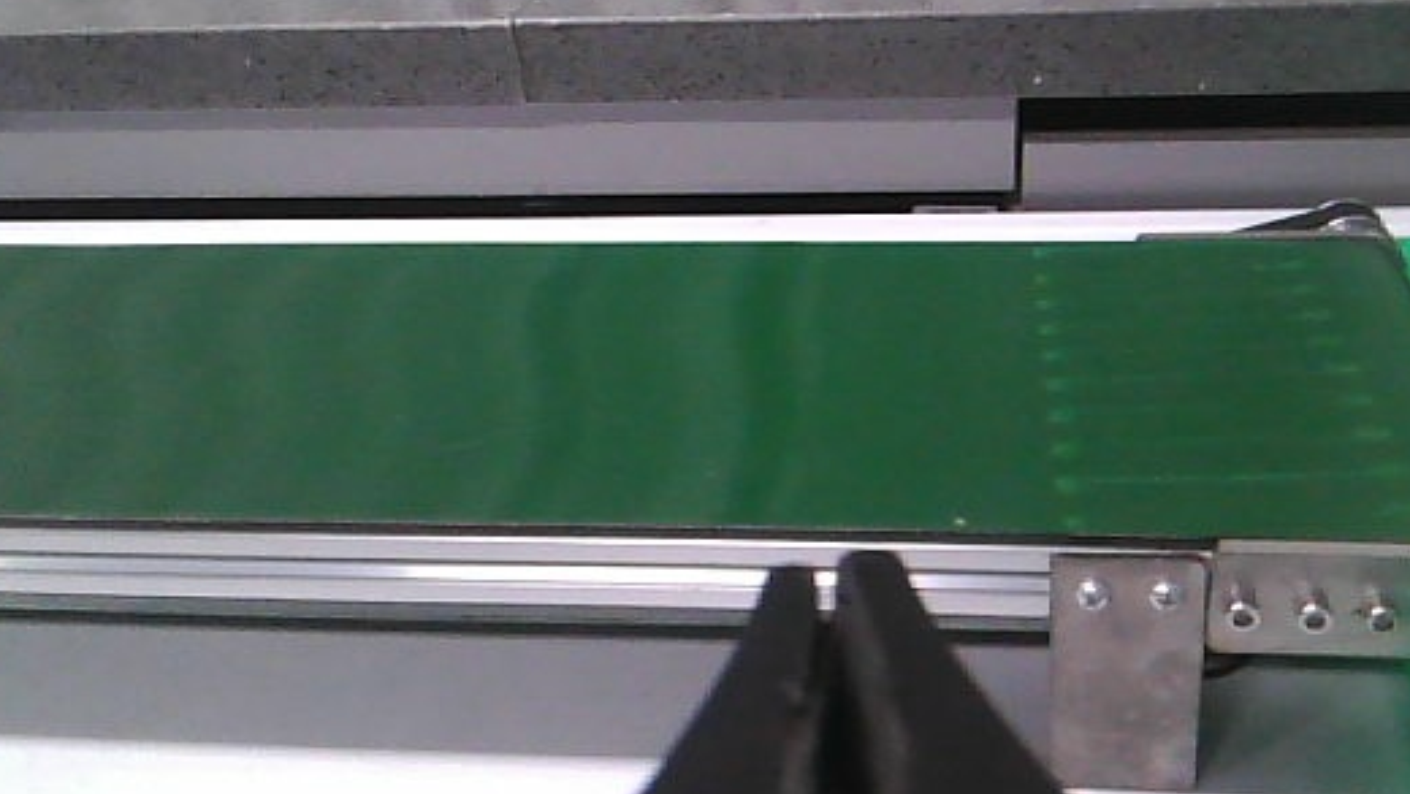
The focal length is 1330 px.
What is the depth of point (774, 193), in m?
0.629
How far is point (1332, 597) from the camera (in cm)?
28.5
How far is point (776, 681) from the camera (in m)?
0.090
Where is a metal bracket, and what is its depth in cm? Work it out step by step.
Pixel: (1129, 611)
Opposite edges: (1053, 670), (1202, 670)
Size in pixels = 1202 - 1053 = 149 px
Actual size ≈ 3.3 cm
Distance from the camera = focal length · actual size / size in pixels = 1330 · 3.3 / 149 = 29.5 cm
